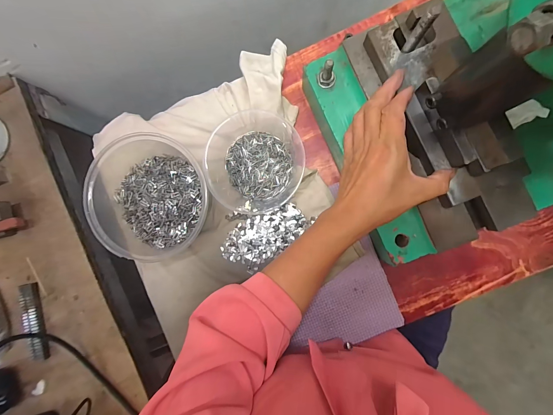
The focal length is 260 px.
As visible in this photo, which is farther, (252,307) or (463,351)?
(463,351)

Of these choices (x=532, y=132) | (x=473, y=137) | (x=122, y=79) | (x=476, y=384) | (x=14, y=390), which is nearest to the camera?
(x=473, y=137)

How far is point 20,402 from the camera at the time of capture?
1.079 feet

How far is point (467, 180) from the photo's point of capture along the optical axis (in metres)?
0.251

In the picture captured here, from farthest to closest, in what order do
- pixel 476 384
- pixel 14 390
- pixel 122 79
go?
pixel 476 384
pixel 122 79
pixel 14 390

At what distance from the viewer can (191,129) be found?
362 millimetres

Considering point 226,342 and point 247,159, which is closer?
point 226,342

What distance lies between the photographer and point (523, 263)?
33.0 centimetres

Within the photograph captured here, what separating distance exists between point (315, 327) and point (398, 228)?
167 millimetres

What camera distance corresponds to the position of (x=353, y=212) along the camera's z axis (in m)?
0.238

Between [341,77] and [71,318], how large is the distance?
1.447 ft

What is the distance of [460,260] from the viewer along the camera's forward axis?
1.092 ft

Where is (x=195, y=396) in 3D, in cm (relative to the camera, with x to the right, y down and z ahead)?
(-6.8, 15.8, 21.5)

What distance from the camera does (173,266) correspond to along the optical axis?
1.138 ft

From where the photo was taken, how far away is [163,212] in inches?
11.77

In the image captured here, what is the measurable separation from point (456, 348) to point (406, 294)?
970mm

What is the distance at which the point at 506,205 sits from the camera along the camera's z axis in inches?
10.37

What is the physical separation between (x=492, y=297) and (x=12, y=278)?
4.589 feet

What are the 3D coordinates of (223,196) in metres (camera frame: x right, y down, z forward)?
(-0.073, -0.015, 0.351)

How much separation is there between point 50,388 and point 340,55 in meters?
0.541

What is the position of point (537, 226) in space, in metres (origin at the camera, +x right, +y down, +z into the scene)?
(0.337, 0.025, 0.329)

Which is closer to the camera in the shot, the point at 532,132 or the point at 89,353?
the point at 532,132

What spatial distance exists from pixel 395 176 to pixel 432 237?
9.9 cm
